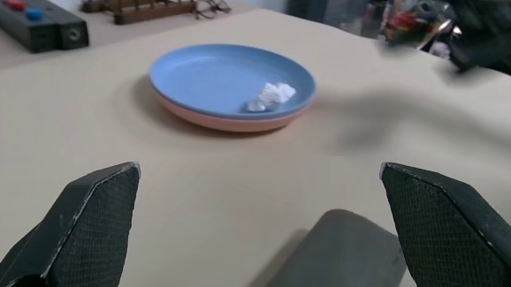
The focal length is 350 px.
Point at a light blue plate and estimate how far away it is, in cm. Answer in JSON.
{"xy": [212, 79], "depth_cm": 44.2}
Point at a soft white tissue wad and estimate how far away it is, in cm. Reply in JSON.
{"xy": [275, 94], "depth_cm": 39.9}
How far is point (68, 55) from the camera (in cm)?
49.7
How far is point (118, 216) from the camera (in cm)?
8.5
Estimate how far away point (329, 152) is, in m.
0.339
